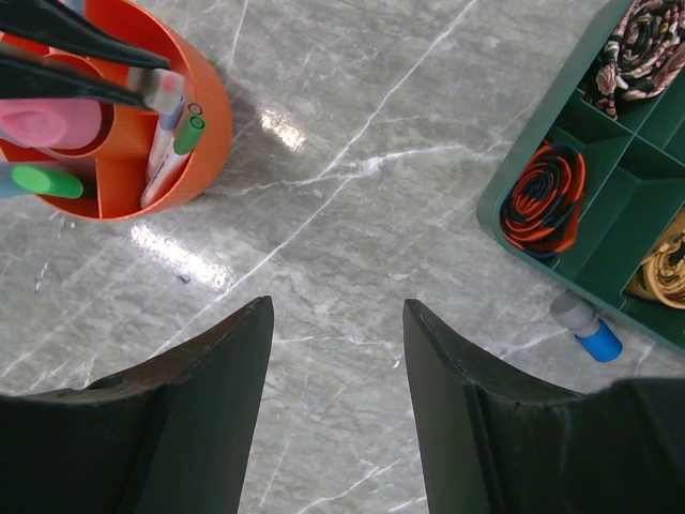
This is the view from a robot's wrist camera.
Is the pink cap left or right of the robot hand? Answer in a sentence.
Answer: For the pink cap, it's left.
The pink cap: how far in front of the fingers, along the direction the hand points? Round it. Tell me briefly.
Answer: 0.12 m.
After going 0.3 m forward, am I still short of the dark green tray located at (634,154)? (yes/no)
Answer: No.
